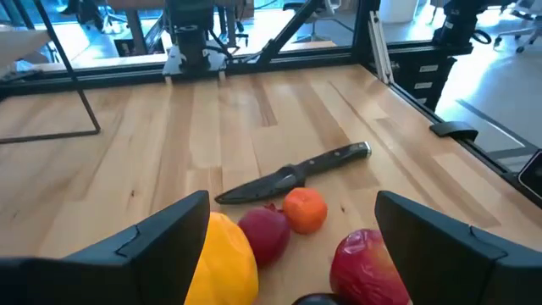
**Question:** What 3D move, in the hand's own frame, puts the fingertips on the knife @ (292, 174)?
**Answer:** right by 11mm, then down by 69mm, then forward by 184mm

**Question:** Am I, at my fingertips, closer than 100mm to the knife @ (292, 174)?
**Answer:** no

